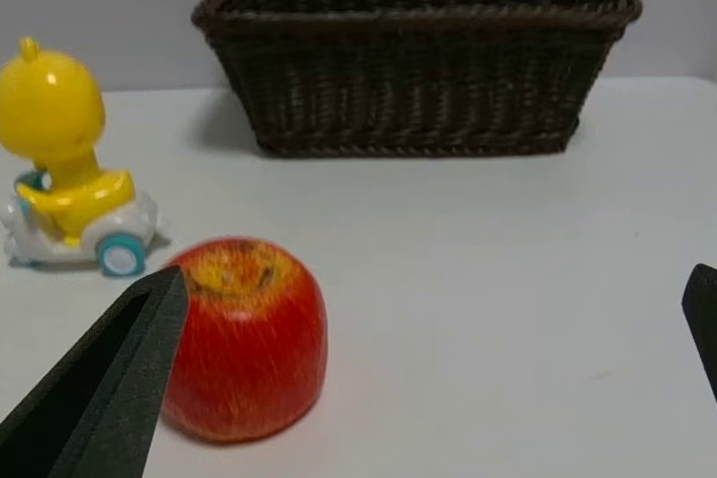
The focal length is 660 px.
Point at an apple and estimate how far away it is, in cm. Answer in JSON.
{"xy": [245, 335], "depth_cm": 25.4}
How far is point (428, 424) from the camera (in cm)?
29.4
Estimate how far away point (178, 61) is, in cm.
63.7
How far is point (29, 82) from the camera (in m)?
0.321
